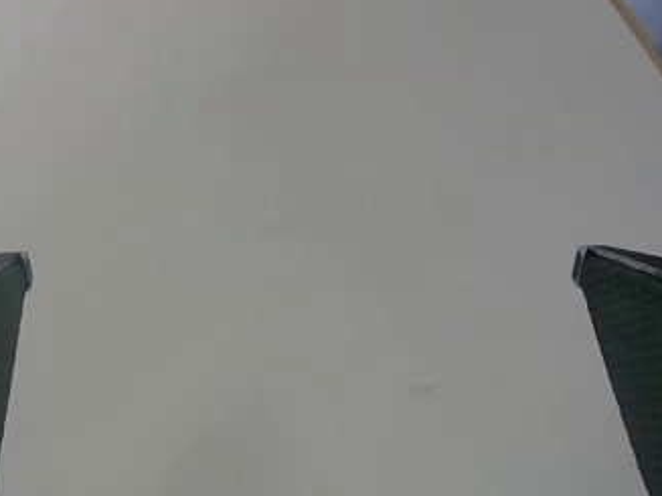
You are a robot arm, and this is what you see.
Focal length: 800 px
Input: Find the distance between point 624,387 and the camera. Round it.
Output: About 10 centimetres.
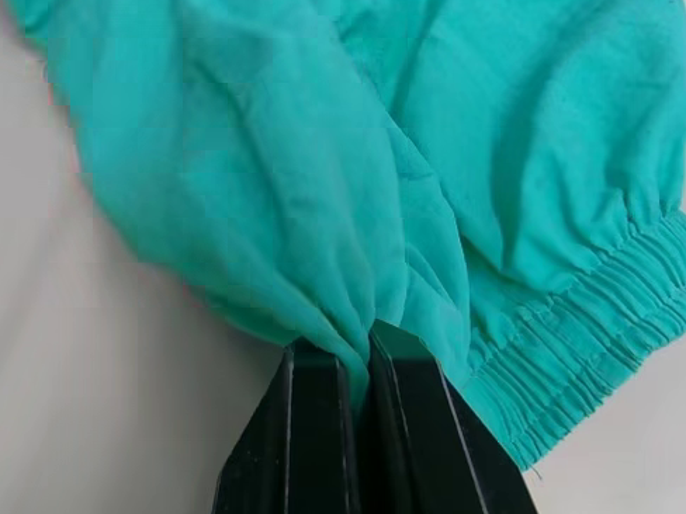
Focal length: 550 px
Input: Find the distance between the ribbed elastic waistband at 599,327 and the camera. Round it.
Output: About 13 centimetres.
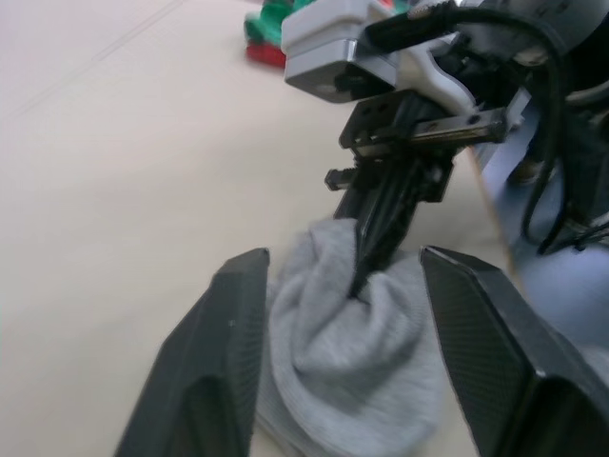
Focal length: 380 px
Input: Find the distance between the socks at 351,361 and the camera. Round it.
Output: About 13 centimetres.
